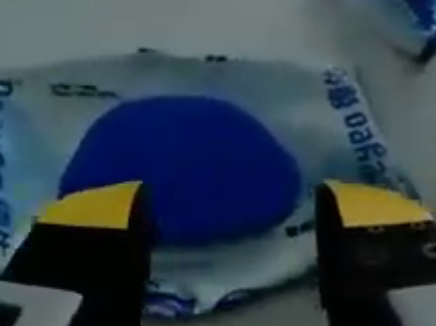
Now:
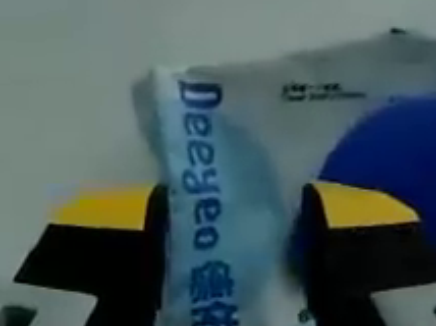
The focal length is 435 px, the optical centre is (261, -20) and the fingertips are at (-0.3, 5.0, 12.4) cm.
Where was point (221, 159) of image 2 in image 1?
[7, 129]
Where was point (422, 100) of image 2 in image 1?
[163, 99]
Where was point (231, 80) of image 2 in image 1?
[18, 79]
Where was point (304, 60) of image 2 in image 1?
[69, 67]
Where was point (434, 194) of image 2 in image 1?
[168, 175]
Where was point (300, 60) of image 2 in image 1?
[67, 67]
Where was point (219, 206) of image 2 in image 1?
[2, 159]
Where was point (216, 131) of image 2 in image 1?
[6, 111]
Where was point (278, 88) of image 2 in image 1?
[49, 86]
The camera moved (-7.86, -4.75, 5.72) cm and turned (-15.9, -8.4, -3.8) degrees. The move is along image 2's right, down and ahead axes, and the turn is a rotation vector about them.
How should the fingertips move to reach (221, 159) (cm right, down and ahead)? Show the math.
Same point in image 1: (7, 129)
Lens distortion: too large to triangulate
Estimated depth: about 13.9 cm
Right of the camera: about -1.4 cm
Down from the camera: about 6.1 cm
Offset = (right, down, depth) - fingertips = (-1.4, 6.1, 13.9) - (-0.3, 5.0, 12.4) = (-1.1, 1.1, 1.5) cm
Between the fingers? maybe
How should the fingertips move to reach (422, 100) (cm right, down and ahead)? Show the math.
Same point in image 1: (163, 99)
Lens distortion: too large to triangulate
Estimated depth: about 14.7 cm
Right of the camera: about 5.9 cm
Down from the camera: about 4.4 cm
Offset = (right, down, depth) - fingertips = (5.9, 4.4, 14.7) - (-0.3, 5.0, 12.4) = (6.2, -0.6, 2.3) cm
Between the fingers? no
